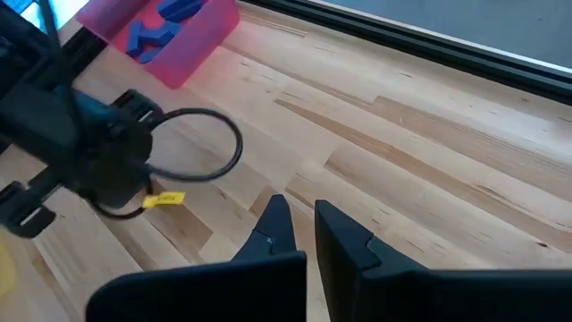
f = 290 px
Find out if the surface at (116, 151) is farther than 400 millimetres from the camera No.
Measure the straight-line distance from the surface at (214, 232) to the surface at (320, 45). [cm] Best guess: 29.0 centimetres.
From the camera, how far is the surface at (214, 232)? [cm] Maybe 34.1 centimetres.
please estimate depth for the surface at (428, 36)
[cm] 34.9 centimetres.
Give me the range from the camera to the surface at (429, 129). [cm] Estimated at 31.9 centimetres.
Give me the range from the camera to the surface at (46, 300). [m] Looks like 0.366 metres.
